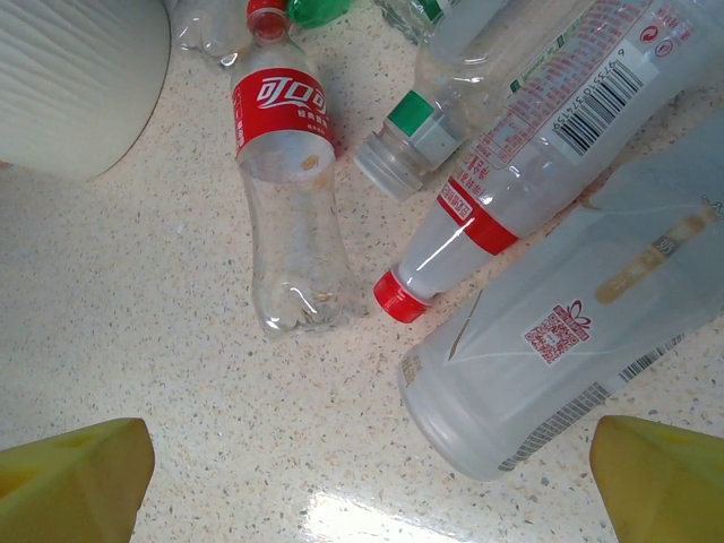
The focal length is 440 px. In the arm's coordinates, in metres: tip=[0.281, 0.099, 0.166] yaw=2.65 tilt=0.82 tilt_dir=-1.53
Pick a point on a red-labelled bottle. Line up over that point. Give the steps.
Red-labelled bottle: at (289, 170)
Spot straight below the gripper: (481, 411)
Offset right in the image ≈ -0.105 m
Offset up in the image ≈ 0.130 m
Image right, in the arm's axes = (cos(yaw), sin(yaw)) = (cos(2.65), sin(2.65)) = (-0.882, 0.472)
Image up, in the arm's axes = (-sin(yaw), cos(yaw)) = (-0.472, -0.882)
Move = offset right * image right + offset up * image up = -0.105 * (-0.882, 0.472) + 0.130 * (-0.472, -0.882) = (0.031, -0.164) m
New position = tip + move = (0.281, 0.099) + (0.031, -0.164) = (0.312, -0.065) m
Length of the move = sqrt(0.031^2 + (-0.164)^2) = 0.167 m
Lined up before moving (within 0.02 m)? 0.167 >= 0.02, so no
